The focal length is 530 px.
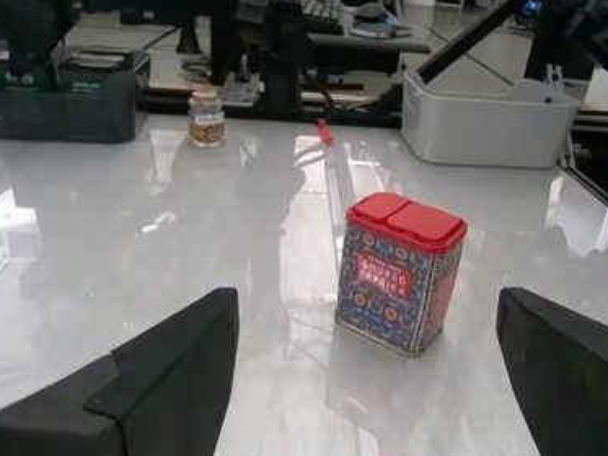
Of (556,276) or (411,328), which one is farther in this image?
(556,276)

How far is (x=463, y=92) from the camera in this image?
74.0 cm

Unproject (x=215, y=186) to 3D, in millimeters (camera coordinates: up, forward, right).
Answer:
(42, 538, -89)

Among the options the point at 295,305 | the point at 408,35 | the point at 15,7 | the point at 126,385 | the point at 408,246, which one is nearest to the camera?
the point at 126,385

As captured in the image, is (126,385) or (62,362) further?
(62,362)

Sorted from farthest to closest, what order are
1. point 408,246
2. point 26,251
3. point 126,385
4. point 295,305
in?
point 26,251 > point 295,305 > point 408,246 > point 126,385

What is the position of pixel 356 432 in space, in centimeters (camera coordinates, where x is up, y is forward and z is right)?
(-10.7, 27.8, 2.8)

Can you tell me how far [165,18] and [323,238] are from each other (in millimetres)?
800

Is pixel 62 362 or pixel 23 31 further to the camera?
pixel 23 31

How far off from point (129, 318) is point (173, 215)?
145 millimetres

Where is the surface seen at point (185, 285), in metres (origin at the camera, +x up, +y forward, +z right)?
(-0.041, 0.383, -0.085)

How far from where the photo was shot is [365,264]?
32.3 centimetres

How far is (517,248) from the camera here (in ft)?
1.530

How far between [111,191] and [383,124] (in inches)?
15.72

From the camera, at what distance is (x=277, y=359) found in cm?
32.2

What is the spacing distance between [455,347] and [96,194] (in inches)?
13.78

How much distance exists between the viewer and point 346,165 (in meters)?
0.614

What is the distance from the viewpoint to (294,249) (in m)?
0.438

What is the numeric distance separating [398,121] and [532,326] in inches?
27.03

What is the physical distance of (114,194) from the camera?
50.3 centimetres

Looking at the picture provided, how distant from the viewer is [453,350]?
0.340m

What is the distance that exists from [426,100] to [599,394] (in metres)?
0.568

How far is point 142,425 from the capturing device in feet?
0.212
